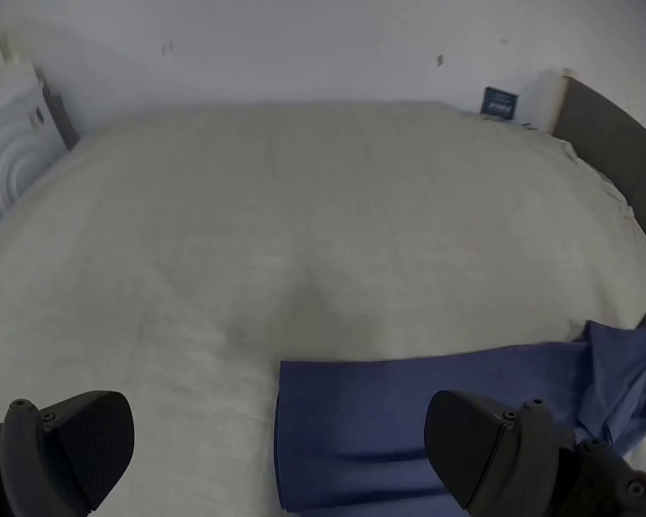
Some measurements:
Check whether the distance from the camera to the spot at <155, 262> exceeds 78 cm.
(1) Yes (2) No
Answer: 2
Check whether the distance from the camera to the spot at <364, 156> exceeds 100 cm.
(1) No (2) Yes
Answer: 1
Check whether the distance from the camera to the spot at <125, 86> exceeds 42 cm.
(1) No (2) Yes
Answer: 2
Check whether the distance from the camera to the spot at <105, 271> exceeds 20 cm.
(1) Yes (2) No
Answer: 1
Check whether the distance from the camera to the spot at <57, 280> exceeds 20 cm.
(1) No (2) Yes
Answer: 2
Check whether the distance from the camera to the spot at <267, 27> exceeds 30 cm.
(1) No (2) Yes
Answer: 2
